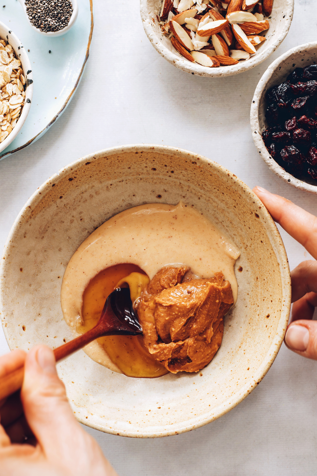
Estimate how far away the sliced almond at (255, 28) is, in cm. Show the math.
Endpoints: (240, 27), (269, 24)
True size ≈ 2.1 cm
Size in the image = √((269 − 240)² + (27 − 24)²) = 29 px
Focal length ≈ 830 px
Depth = focal length × true size / size in the image = 830 × 2.1 / 29 = 60.1 cm
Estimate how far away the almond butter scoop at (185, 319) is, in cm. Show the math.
Endpoints: (182, 266), (182, 371)
True size ≈ 7.4 cm
Size in the image = 371 − 266 = 105 px
Depth = focal length × true size / size in the image = 830 × 7.4 / 105 = 58.5 cm
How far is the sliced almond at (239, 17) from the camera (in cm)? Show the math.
Endpoints: (225, 18), (254, 15)
True size ≈ 2.1 cm
Size in the image = √((254 − 225)² + (18 − 15)²) = 29 px
Depth = focal length × true size / size in the image = 830 × 2.1 / 29 = 60.1 cm
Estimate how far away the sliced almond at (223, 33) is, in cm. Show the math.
Endpoints: (212, 8), (230, 45)
True size ≈ 3.0 cm
Size in the image = √((230 − 212)² + (45 − 8)²) = 41 px
Depth = focal length × true size / size in the image = 830 × 3.0 / 41 = 60.7 cm
